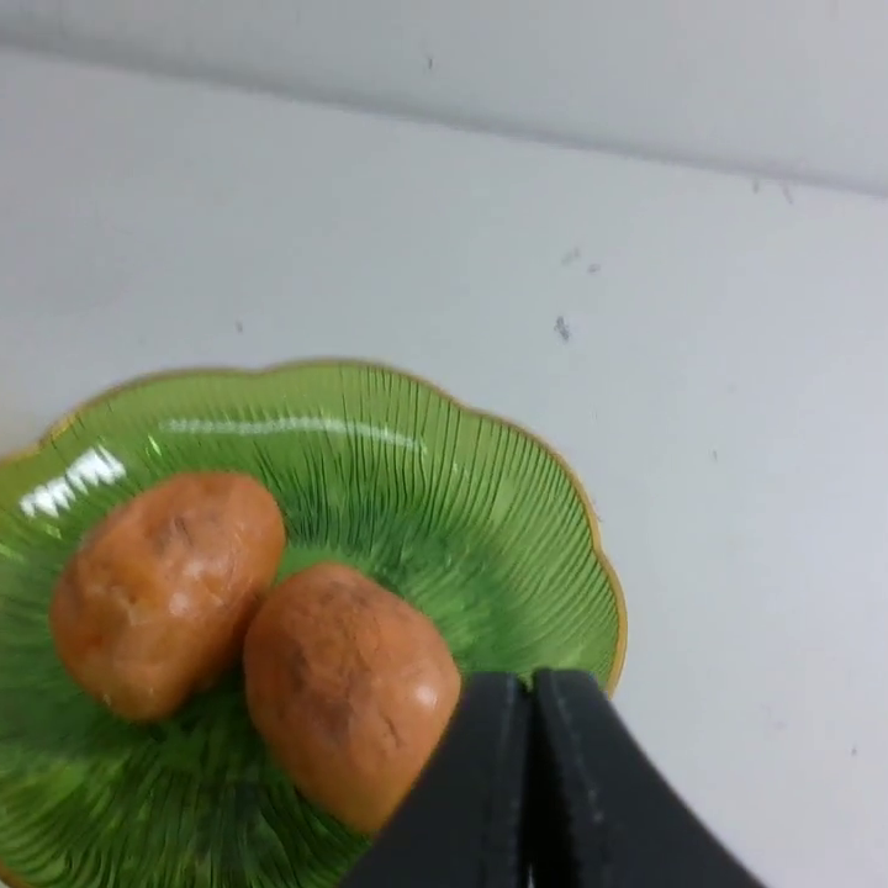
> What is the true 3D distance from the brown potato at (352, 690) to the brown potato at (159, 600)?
~73 mm
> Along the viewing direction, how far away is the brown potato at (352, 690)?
Estimated at 331 mm.
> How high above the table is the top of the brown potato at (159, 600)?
It reaches 67 mm.
